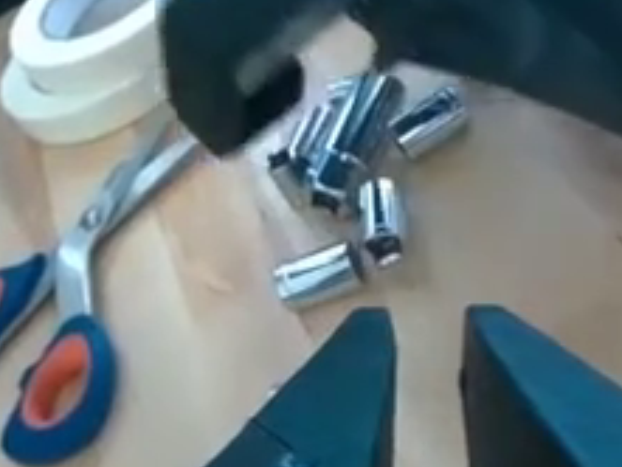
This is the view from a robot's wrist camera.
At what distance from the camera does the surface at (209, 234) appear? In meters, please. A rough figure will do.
Approximately 0.35m
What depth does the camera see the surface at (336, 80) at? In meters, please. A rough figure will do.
Approximately 0.38m
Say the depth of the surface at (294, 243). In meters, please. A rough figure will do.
Approximately 0.33m
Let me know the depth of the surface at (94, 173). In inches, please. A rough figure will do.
Approximately 16in
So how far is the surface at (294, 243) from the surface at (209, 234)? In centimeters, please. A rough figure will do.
Approximately 4cm
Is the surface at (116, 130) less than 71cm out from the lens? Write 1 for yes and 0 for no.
1
